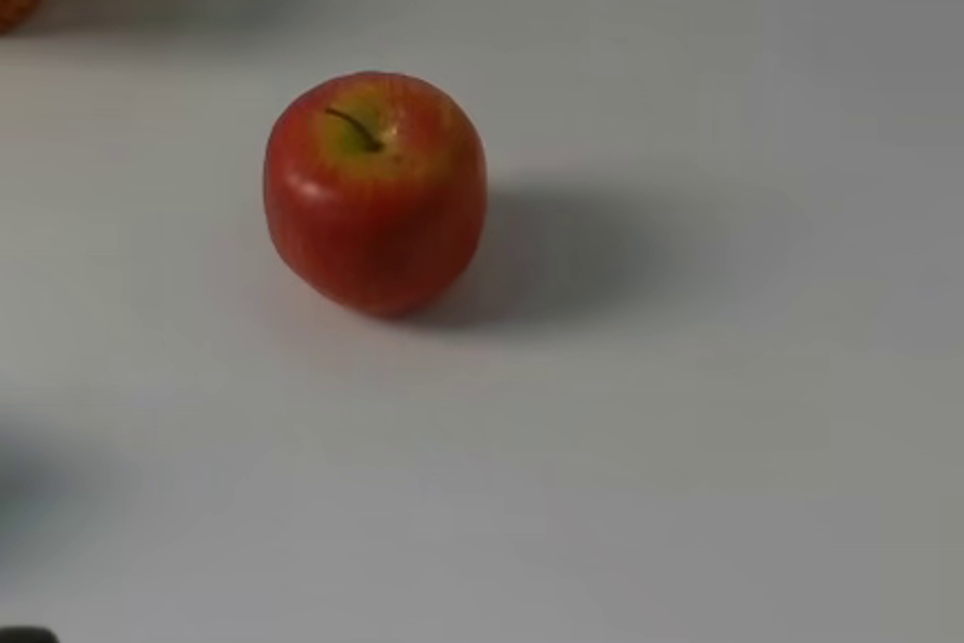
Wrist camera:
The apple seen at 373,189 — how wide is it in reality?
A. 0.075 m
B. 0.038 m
A. 0.075 m
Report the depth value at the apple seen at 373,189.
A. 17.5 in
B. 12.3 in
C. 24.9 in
A. 17.5 in
